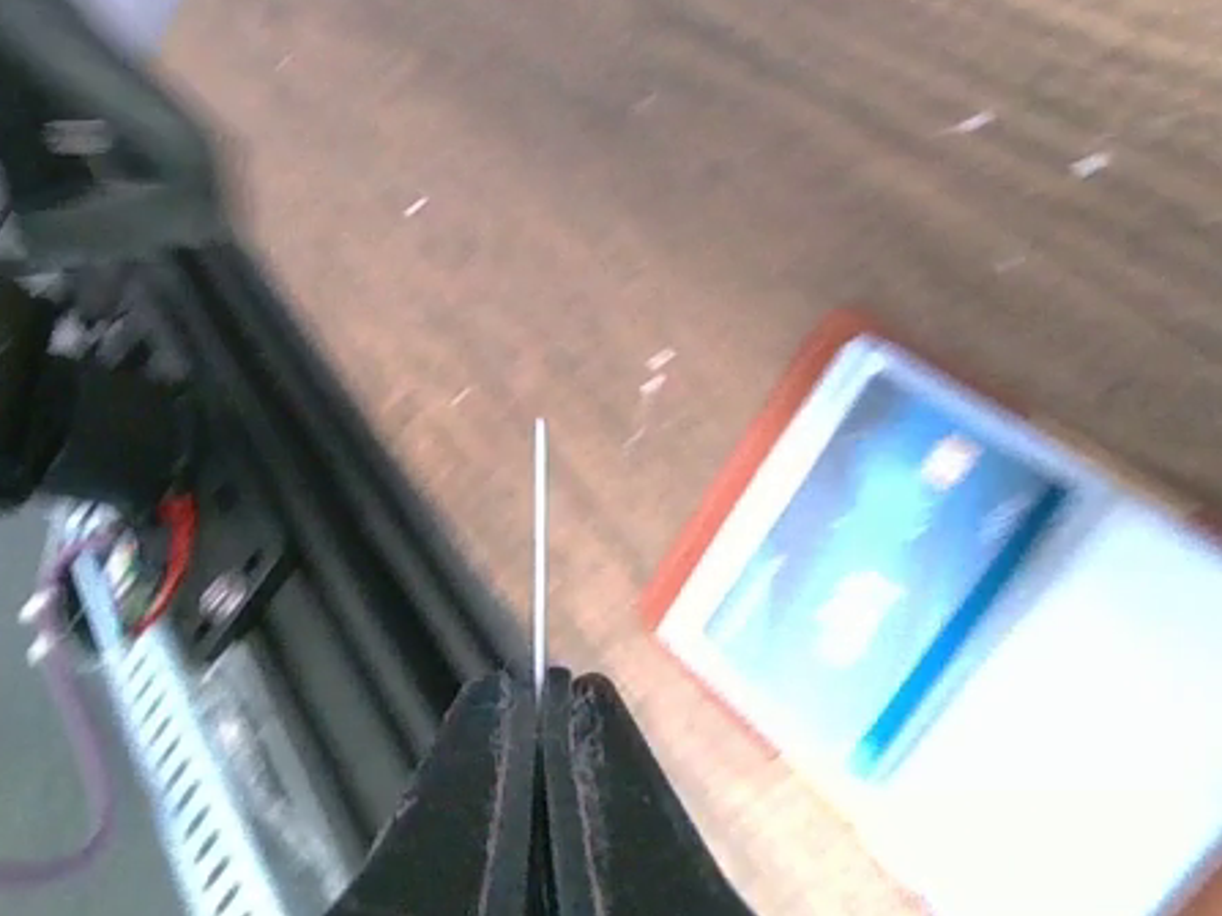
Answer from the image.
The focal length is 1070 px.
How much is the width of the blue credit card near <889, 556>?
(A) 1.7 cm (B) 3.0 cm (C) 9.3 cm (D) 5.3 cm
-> D
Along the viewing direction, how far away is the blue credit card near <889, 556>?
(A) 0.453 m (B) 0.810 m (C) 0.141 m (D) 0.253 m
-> D
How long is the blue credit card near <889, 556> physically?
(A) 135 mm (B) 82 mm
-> B
